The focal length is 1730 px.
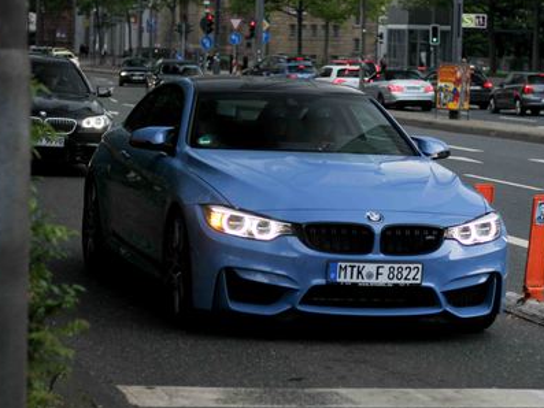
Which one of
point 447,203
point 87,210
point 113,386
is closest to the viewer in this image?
point 113,386

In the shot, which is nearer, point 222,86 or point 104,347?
point 104,347

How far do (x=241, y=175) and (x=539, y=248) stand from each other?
226 cm

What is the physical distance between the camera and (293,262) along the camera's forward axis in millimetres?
9218

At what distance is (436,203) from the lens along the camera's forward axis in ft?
31.5

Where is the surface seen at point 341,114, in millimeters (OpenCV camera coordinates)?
(446, -572, 11042)

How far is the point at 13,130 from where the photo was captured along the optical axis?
4.34 m

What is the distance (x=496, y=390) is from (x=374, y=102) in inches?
144

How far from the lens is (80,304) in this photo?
1069 centimetres

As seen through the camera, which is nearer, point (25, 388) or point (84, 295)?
point (25, 388)

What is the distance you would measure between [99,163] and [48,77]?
36.9 feet

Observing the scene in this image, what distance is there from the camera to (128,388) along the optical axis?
8036 mm

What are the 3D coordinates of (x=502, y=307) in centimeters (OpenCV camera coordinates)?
(137, 61, 1026)

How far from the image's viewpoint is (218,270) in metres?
9.30

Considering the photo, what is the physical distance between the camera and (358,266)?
9265 mm

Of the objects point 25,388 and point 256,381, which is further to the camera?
point 256,381

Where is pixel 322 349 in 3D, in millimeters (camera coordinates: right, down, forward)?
(272, 782, 9276)

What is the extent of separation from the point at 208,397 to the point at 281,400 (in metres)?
0.33

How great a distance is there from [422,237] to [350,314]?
59 centimetres

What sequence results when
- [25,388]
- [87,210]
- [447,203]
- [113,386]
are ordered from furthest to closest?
1. [87,210]
2. [447,203]
3. [113,386]
4. [25,388]

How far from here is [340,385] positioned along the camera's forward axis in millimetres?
8251

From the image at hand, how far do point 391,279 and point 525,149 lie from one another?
80.9 ft

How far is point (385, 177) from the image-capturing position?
9.97m
